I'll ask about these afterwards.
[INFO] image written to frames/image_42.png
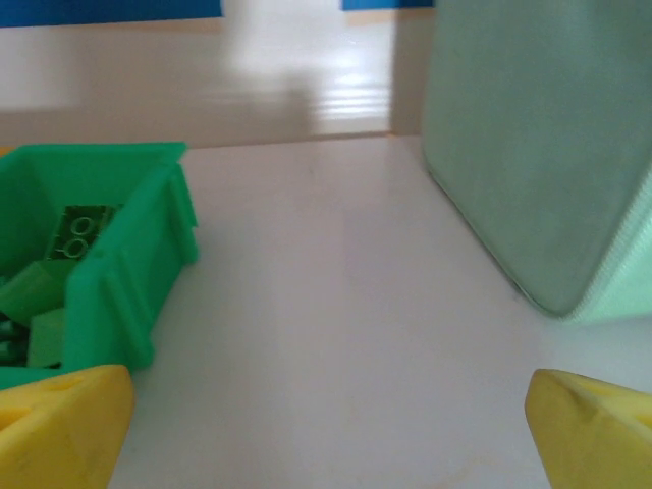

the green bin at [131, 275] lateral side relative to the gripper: Left
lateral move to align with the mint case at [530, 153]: Right 0.119 m
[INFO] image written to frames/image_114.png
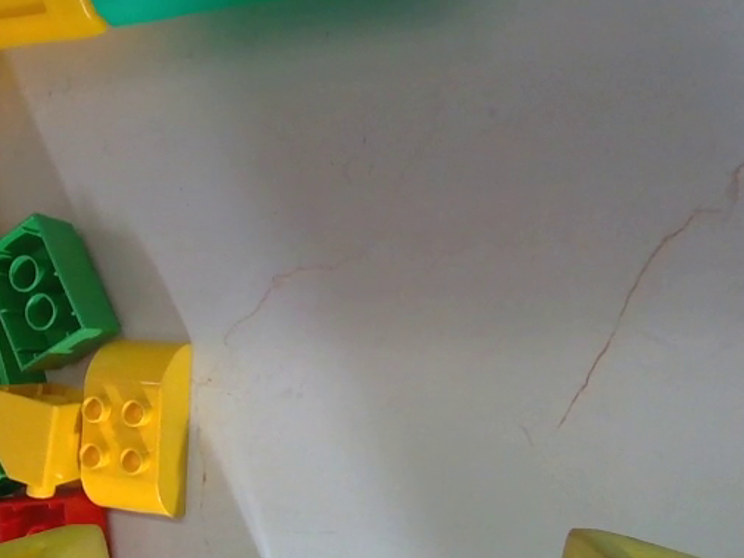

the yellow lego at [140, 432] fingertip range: 0.120 m
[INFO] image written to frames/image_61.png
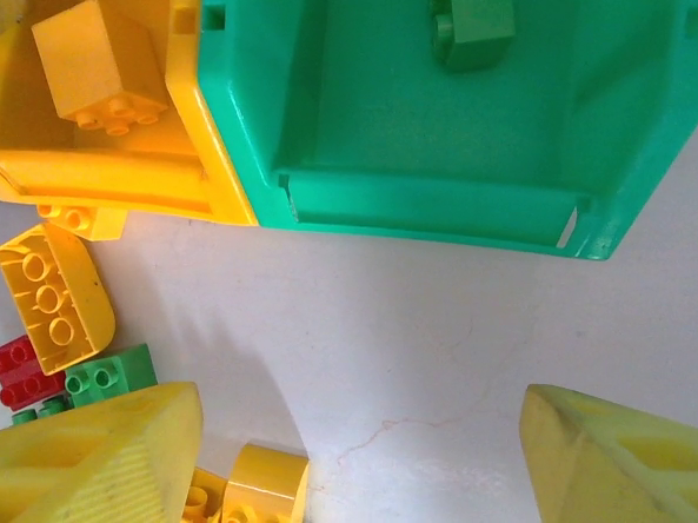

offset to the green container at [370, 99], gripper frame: Right 0.003 m, up 0.039 m, forward 0.126 m
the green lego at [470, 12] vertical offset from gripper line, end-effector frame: Up 0.071 m
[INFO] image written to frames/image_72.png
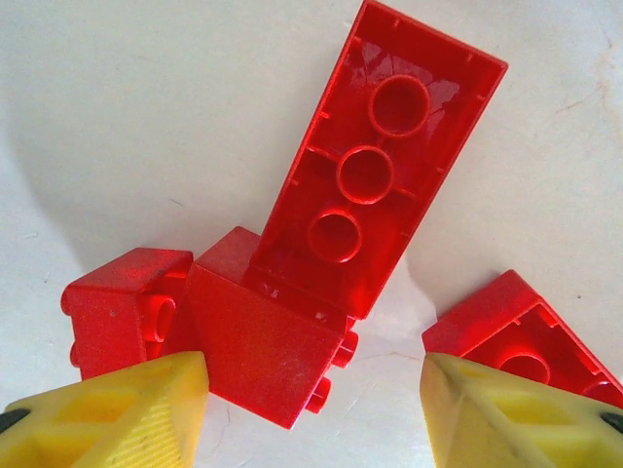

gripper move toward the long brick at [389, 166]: Right 0.016 m, up 0.048 m, forward 0.013 m
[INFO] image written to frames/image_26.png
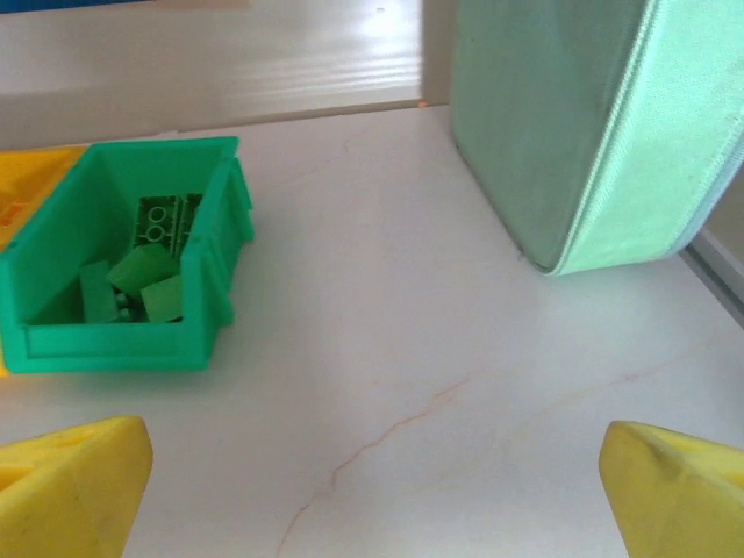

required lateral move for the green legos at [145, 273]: Left
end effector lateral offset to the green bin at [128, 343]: Left 0.143 m
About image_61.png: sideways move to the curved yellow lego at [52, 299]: Left 0.143 m
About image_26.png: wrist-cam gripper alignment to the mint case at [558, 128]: Right 0.115 m, up 0.028 m
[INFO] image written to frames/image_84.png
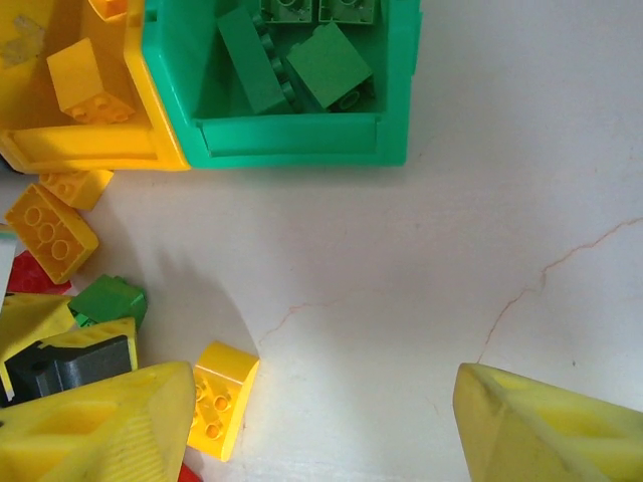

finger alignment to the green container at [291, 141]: Left 0.017 m, up 0.027 m
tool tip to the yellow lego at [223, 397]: 0.142 m
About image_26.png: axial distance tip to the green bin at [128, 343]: 0.149 m
